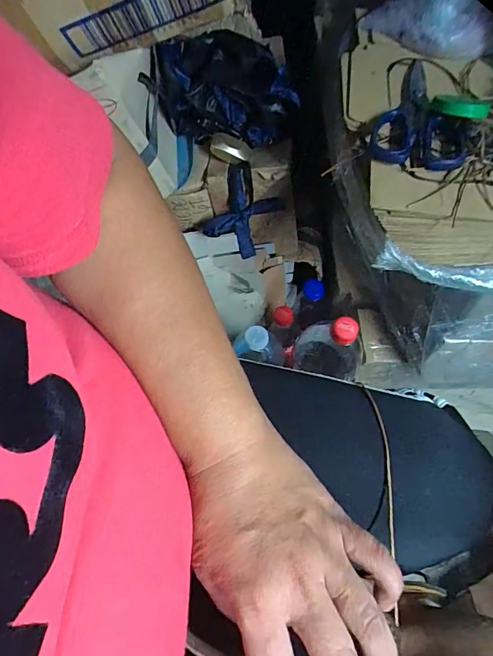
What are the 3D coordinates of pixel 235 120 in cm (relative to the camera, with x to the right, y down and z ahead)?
(-1.4, -26.5, 52.3)

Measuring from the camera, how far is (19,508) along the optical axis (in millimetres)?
121

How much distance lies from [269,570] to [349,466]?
0.099 m

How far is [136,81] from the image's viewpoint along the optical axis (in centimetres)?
42.7

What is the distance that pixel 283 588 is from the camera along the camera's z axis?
0.196 metres

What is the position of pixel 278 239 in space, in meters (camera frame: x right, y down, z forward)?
(0.047, -0.131, 0.605)

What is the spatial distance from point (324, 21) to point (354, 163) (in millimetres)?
346

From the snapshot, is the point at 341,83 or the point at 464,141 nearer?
the point at 464,141

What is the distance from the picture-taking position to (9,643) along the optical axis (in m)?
0.118

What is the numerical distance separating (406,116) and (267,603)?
418mm

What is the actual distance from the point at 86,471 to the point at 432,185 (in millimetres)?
353

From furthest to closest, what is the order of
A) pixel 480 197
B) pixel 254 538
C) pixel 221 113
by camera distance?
pixel 221 113, pixel 480 197, pixel 254 538

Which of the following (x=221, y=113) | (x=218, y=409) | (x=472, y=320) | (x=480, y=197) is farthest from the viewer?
(x=221, y=113)

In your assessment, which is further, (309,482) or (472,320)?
(472,320)

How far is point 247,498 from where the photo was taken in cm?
22.0

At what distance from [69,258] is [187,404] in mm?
101

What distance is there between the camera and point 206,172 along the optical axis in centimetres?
52.6

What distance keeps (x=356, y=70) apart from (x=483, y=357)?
0.357 metres

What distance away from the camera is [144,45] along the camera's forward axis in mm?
422

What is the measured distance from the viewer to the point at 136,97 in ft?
1.439

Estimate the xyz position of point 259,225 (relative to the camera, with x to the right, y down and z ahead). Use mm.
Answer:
(19, -145, 578)

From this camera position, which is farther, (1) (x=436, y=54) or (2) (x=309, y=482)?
(1) (x=436, y=54)

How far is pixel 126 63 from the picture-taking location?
0.408 m
